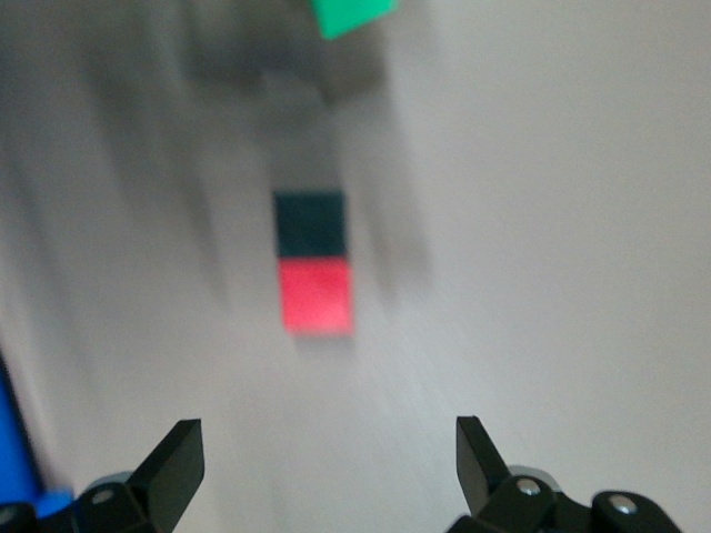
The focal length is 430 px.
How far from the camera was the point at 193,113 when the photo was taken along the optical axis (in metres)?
0.23

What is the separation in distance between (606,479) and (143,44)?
370 mm

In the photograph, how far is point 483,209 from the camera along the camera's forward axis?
241 mm

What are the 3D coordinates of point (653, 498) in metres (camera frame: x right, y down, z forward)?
(0.186, 0.145, 0.269)

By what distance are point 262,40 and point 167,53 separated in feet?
0.17

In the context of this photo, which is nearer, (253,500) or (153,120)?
(153,120)

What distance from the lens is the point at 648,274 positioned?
0.813 ft

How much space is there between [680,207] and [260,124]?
0.24 m

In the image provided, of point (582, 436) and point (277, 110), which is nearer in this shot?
point (277, 110)

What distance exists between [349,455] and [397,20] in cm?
25.0

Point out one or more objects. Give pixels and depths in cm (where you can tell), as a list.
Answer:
- black cube (311,223): 24.0 cm
- red cube (316,295): 20.6 cm
- green cube (352,12)

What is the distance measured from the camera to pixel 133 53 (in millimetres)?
227

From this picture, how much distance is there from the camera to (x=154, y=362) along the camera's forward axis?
25.2cm

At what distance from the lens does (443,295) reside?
0.25 meters

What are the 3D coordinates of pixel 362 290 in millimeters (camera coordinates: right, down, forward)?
(3, 13, 247)

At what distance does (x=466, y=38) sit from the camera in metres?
0.23

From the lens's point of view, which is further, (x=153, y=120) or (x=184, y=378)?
(x=184, y=378)

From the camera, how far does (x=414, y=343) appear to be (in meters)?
0.25
